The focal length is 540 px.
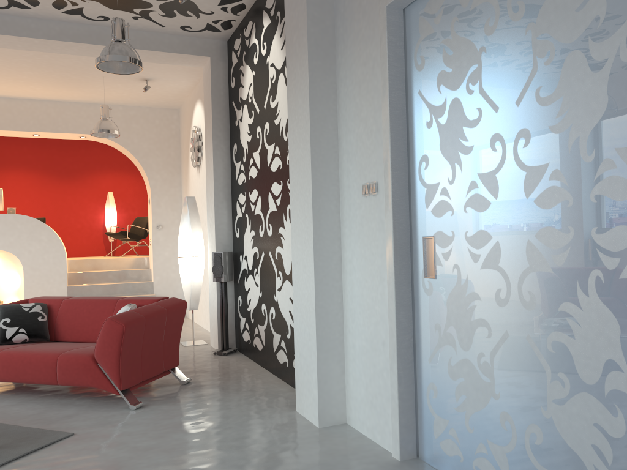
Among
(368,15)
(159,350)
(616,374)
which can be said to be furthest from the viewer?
(159,350)

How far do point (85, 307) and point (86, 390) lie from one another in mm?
744

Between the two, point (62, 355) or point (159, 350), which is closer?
point (62, 355)

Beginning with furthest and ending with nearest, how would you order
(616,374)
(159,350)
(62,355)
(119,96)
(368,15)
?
(119,96) → (159,350) → (62,355) → (368,15) → (616,374)

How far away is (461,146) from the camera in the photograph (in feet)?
8.42

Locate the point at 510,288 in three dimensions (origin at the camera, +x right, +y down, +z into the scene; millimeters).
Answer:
(834, 226, 2294)

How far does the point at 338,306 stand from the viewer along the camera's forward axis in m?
3.56

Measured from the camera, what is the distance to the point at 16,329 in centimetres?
469

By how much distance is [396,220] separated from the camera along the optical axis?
295cm

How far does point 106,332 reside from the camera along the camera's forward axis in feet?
13.2

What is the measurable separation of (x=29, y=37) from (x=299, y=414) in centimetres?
451

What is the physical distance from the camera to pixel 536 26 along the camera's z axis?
213 centimetres

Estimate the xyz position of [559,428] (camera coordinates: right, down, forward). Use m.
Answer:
(0.94, 0.74, 2.08)

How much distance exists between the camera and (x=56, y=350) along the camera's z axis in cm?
427

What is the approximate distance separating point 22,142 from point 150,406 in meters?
8.86

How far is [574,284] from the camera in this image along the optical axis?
6.55 feet

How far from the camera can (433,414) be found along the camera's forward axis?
111 inches

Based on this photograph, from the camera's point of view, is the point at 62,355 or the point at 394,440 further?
the point at 62,355

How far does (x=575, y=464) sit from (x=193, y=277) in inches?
200

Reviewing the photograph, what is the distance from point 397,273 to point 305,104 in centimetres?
133

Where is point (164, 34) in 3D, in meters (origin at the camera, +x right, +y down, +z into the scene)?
(-1.62, -2.18, 5.90)

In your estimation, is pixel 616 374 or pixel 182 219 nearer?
pixel 616 374

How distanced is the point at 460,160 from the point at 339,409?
1856 mm
